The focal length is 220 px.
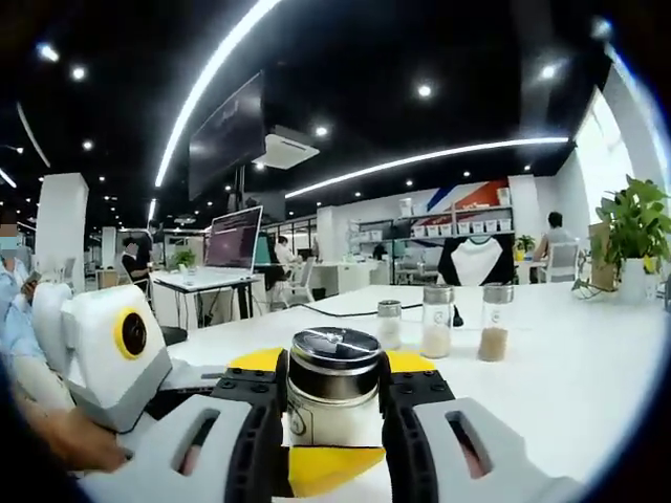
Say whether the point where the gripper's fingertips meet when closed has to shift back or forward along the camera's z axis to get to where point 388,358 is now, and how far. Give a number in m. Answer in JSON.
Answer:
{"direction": "back", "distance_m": 0.035}

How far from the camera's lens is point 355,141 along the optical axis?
343.1cm

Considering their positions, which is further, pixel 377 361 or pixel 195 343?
pixel 195 343

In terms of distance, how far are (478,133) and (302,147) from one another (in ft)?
9.836

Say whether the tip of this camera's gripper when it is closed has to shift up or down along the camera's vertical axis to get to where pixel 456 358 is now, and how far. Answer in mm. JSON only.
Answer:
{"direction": "down", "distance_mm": 122}

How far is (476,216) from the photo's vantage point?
13.446 feet

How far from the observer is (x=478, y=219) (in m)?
4.047

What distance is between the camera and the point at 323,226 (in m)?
5.925

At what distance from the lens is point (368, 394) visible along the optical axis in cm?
8.9

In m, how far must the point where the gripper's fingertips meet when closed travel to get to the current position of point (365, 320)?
0.477

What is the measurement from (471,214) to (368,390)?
5.180m

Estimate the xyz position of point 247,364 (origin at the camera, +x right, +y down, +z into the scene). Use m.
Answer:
(-0.037, 0.049, 0.082)

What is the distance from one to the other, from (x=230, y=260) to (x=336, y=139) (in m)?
3.229

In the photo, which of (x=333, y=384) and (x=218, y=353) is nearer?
(x=333, y=384)

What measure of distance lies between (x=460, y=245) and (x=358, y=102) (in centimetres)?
232.9

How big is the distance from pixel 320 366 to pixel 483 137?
4420 mm

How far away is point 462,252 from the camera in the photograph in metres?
1.085

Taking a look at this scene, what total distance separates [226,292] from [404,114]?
3.200 metres

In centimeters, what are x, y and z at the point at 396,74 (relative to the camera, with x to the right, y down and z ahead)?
(71.4, -199.2, 183.2)

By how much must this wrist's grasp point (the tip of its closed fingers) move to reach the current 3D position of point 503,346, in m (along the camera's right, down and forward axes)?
(0.256, 0.094, 0.120)

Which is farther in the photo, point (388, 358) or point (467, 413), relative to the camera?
point (388, 358)

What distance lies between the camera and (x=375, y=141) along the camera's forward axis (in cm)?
344.9

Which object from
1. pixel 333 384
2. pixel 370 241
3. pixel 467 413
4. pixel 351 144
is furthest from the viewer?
pixel 370 241

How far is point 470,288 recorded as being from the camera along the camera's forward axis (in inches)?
33.33

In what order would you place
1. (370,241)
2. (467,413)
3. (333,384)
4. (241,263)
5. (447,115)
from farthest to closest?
1. (370,241)
2. (447,115)
3. (241,263)
4. (333,384)
5. (467,413)

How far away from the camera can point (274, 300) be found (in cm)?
222.6

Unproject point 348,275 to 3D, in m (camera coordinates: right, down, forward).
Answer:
(0.241, 0.373, 3.508)
